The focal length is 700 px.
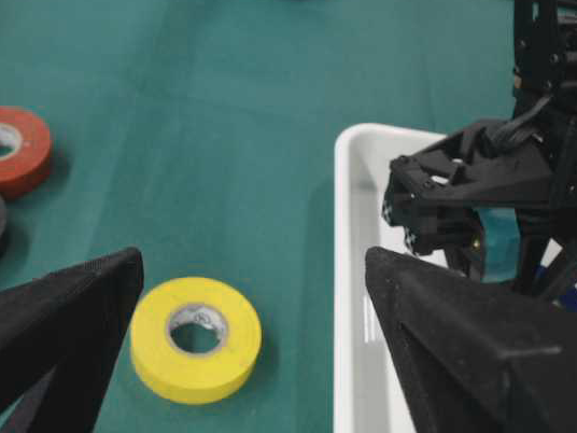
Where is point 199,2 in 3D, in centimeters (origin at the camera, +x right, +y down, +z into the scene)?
(-7.8, -18.8, 61.8)

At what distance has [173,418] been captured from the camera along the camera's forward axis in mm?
362

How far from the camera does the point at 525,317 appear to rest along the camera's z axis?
0.10 m

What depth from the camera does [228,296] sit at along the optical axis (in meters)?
0.40

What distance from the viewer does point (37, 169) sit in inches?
17.23

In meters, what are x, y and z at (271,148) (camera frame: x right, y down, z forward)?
(-0.012, -0.050, 0.512)

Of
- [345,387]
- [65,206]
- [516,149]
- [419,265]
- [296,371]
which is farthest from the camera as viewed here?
[65,206]

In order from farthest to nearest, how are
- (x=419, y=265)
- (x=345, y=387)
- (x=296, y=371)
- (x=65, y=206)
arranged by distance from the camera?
(x=65, y=206) → (x=296, y=371) → (x=345, y=387) → (x=419, y=265)

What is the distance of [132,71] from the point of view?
53.9 centimetres

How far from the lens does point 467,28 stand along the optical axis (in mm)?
671

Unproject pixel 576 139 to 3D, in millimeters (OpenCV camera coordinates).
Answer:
(118, -31, 289)

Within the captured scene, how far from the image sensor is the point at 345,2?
0.66 metres

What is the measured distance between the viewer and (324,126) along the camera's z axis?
0.54 meters

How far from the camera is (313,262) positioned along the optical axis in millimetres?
449

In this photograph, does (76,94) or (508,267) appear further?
(76,94)

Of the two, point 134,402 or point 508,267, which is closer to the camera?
point 508,267

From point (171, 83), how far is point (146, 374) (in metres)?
0.26

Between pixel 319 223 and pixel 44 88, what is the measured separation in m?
0.23

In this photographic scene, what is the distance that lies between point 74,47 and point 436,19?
1.106 feet

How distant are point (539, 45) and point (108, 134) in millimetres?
300

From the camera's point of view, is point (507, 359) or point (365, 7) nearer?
point (507, 359)

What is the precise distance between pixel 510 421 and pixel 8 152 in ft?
1.42

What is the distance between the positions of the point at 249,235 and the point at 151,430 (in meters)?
0.15
